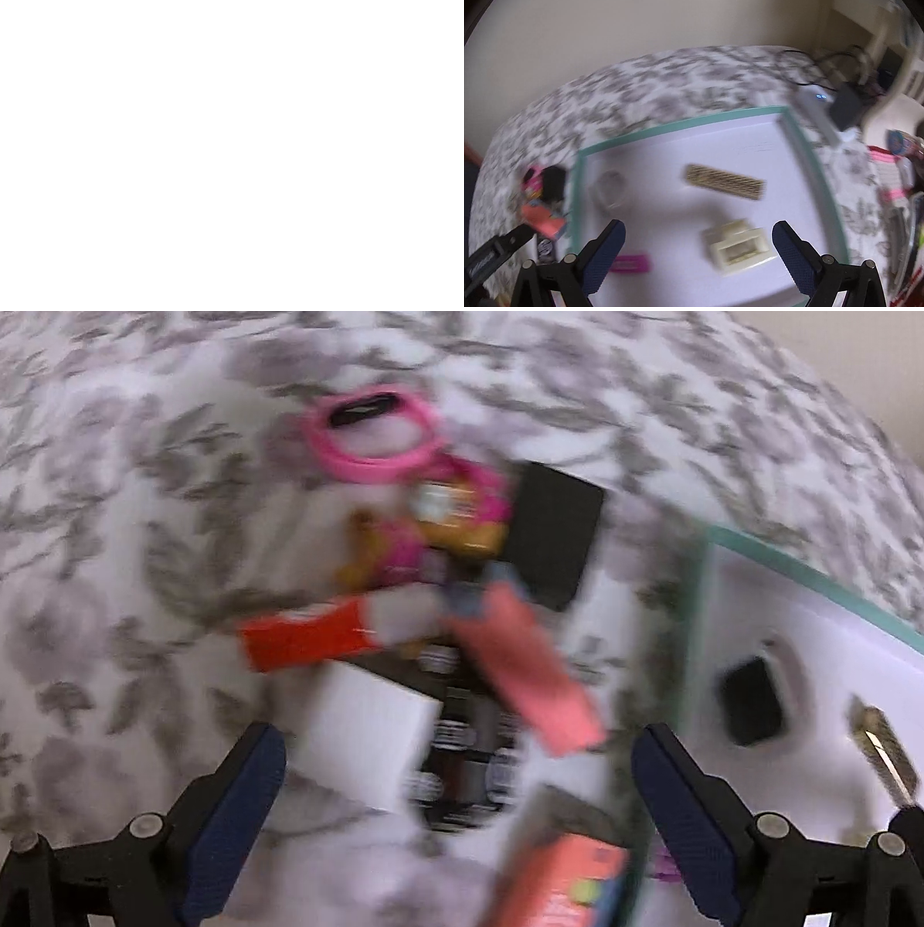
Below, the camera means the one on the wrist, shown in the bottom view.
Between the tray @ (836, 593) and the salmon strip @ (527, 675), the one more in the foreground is the salmon strip.
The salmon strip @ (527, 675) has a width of 24 mm.
